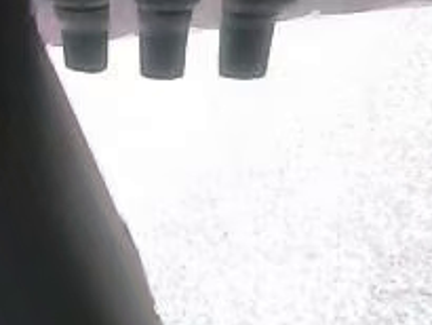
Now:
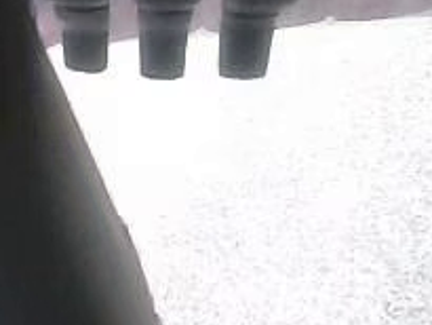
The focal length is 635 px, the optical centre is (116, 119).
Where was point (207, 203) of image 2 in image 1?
[196, 195]
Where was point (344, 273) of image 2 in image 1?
[331, 258]
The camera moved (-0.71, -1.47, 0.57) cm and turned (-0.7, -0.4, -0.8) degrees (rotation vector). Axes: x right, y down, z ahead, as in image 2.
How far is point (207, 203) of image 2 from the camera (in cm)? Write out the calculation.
In image 1: (196, 195)
Lens distortion: small
With the camera's turn undone = (196, 195) rotated by (0.7, 0.4, 0.8) degrees = (199, 188)
Shift in y = 188 - 203 = -15 px
Pixels from centre = 188 - 119 = 69 px
Depth = (focal length * move down - pixels from centre * move ahead) / shift = (635 * (-1.47) - 69 * 0.57) / (-15) = (-933.45 - 39.33) / (-15) = -972.78 / (-15) = 64.9 cm
